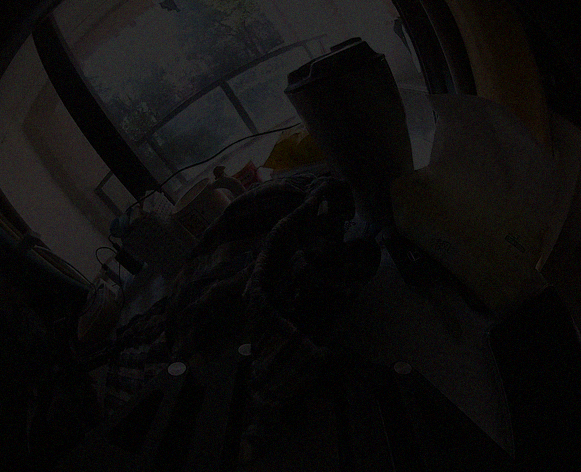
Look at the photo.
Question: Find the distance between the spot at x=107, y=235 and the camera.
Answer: 162.5 cm.

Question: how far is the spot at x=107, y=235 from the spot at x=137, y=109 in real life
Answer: 119.3 cm.

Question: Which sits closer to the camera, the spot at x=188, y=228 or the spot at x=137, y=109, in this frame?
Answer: The spot at x=188, y=228.

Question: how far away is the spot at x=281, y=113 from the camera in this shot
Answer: 164.3 cm.

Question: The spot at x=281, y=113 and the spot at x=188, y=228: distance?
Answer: 169.4 cm.

